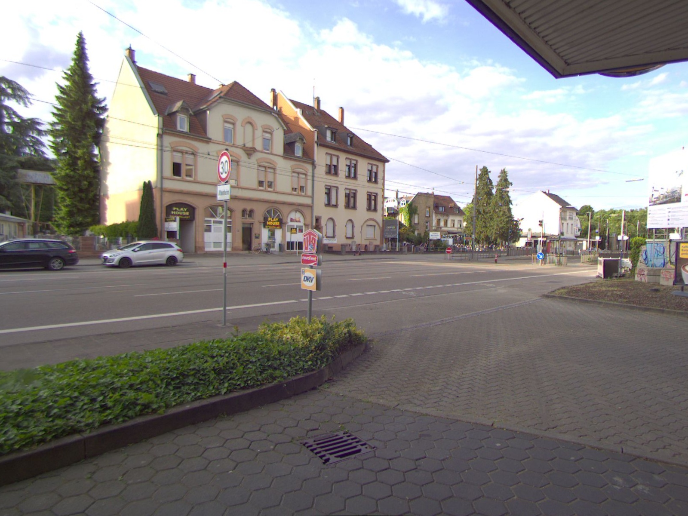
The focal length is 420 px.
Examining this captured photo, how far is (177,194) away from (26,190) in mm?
42130

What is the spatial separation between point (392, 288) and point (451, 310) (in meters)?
4.70

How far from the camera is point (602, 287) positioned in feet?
43.2

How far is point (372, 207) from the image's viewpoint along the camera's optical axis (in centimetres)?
5262

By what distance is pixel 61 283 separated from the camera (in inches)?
566

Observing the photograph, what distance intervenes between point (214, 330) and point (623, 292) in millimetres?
11192

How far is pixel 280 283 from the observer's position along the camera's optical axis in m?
15.8

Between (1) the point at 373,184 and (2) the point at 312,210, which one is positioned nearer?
(2) the point at 312,210

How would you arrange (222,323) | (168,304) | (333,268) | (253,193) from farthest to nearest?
1. (253,193)
2. (333,268)
3. (168,304)
4. (222,323)

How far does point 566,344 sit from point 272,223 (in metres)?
36.6

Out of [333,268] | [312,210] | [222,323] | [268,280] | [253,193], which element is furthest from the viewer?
[312,210]

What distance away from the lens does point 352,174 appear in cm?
4987

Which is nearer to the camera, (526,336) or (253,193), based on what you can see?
(526,336)

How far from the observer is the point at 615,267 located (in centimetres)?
2224

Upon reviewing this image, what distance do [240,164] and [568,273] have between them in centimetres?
2806

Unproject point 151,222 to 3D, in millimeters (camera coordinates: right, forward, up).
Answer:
(-14503, 32836, 2623)

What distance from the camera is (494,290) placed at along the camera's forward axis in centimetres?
1565

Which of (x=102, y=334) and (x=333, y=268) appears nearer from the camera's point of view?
(x=102, y=334)

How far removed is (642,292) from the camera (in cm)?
1172

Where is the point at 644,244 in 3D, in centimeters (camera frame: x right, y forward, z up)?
(1516, 2058, 68)

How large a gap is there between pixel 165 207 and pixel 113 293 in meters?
23.7

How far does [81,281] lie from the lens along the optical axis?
14.9 m

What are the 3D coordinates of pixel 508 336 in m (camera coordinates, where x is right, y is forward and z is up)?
(3.00, 7.52, -1.38)
